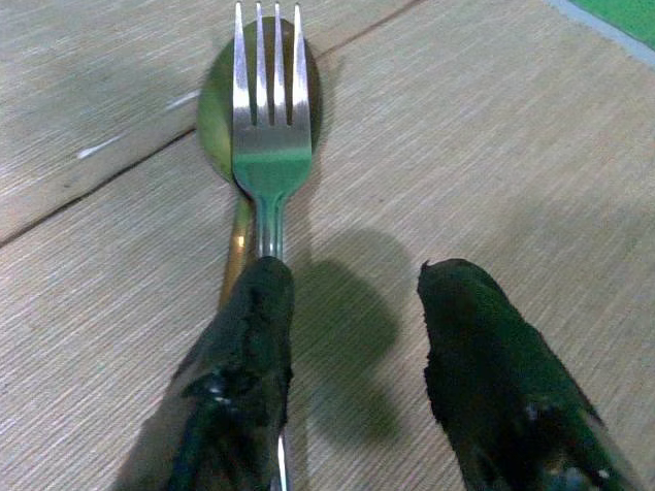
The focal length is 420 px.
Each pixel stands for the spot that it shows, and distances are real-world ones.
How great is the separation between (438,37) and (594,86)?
0.064m

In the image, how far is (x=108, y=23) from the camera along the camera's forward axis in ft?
0.505

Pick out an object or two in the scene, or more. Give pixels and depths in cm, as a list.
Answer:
- spoon (220, 122): 12.9 cm

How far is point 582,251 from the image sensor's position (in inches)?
5.12

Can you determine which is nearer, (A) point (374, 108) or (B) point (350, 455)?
(B) point (350, 455)

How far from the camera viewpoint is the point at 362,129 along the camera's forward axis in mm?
143

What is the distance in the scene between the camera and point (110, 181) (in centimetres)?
12.6

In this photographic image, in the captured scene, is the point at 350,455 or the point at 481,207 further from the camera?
the point at 481,207

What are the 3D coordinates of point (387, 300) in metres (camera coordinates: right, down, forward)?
(0.017, 0.015, 0.118)

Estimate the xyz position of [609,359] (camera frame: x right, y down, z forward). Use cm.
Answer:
(7.8, 3.2, 11.5)

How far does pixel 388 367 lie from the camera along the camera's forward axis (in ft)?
0.359

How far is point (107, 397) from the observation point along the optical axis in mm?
101

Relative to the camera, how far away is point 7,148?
4.99 inches

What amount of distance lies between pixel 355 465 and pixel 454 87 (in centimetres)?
13.2

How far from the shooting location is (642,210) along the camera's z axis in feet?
0.456

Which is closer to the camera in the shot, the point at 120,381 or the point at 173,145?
the point at 120,381

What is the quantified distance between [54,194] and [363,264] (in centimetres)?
9.2
